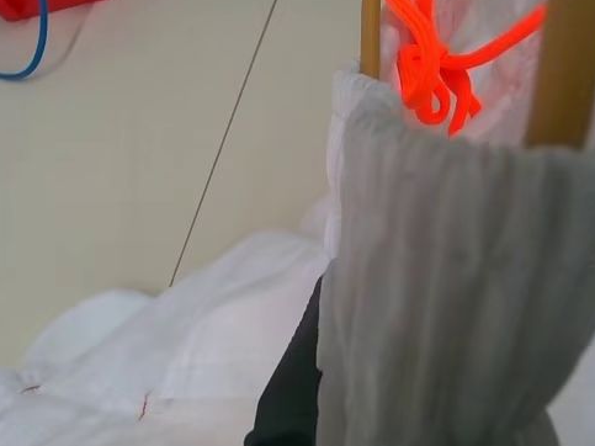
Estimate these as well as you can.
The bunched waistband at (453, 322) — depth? 6.3 centimetres
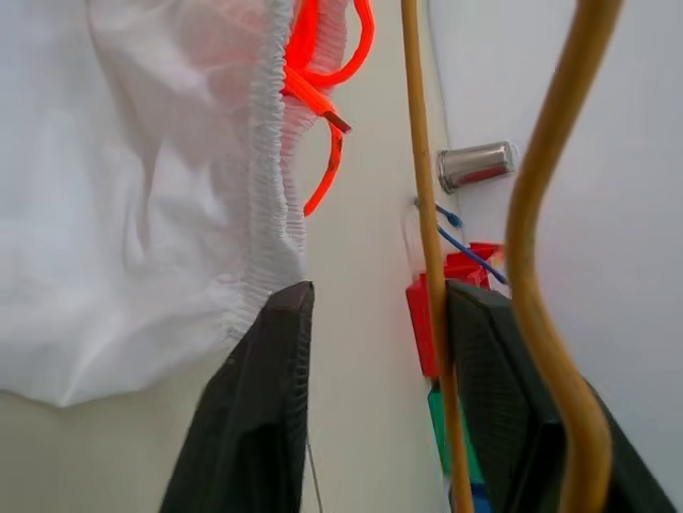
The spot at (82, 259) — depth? 13.2 centimetres
